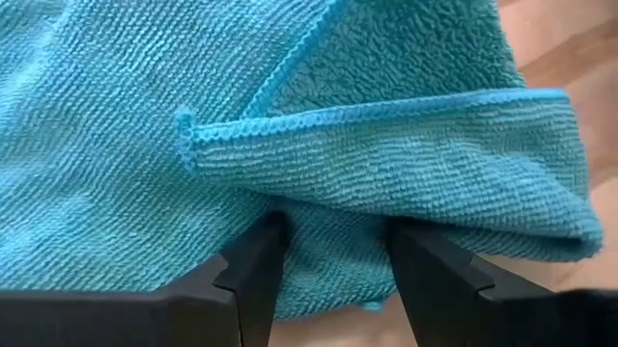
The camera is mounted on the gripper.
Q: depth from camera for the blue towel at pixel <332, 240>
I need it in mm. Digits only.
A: 101
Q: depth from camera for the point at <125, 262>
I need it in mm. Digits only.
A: 94
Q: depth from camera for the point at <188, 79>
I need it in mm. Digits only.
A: 95
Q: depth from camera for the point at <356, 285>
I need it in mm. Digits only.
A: 98
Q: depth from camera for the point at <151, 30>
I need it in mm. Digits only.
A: 94
